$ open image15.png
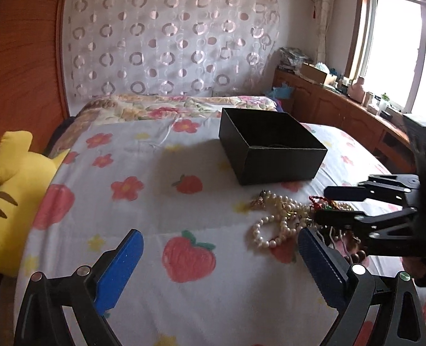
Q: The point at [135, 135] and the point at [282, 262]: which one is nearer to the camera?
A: the point at [282, 262]
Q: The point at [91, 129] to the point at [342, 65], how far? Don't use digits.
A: eighty-eight inches
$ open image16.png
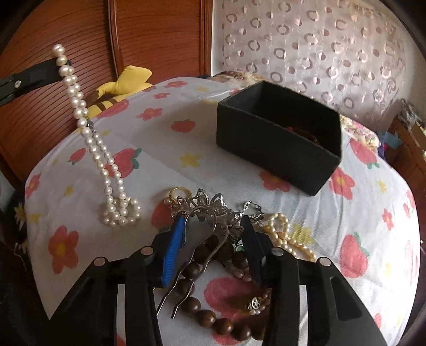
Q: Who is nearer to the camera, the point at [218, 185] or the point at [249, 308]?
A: the point at [249, 308]
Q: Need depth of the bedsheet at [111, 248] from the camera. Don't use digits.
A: four inches
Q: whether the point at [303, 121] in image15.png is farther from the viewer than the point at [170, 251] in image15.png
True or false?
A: true
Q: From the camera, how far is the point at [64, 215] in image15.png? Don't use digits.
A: seven inches
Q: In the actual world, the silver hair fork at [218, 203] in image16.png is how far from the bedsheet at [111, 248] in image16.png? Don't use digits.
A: four inches
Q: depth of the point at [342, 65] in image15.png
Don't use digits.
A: fifty-eight inches
